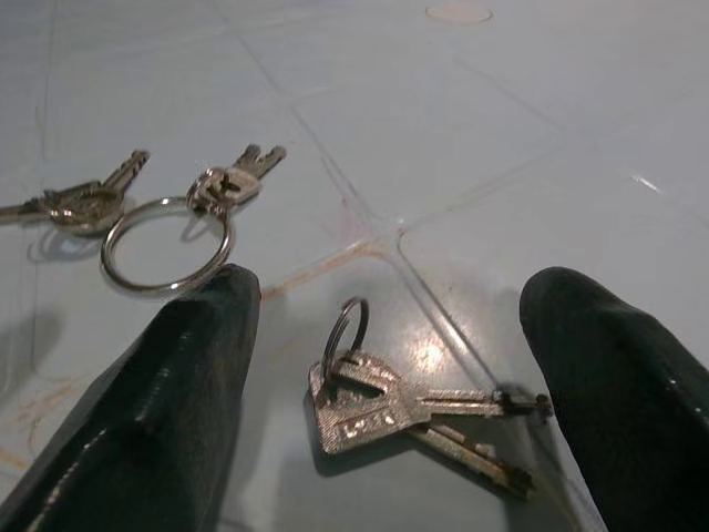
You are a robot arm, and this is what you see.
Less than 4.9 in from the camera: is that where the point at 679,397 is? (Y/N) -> Y
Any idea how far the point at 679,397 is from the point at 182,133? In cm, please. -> about 19.2 cm
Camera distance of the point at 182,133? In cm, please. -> about 19.4 cm
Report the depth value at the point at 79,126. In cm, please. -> about 19.8 cm
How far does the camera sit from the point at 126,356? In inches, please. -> about 2.6 in
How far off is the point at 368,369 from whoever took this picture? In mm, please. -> about 111 mm
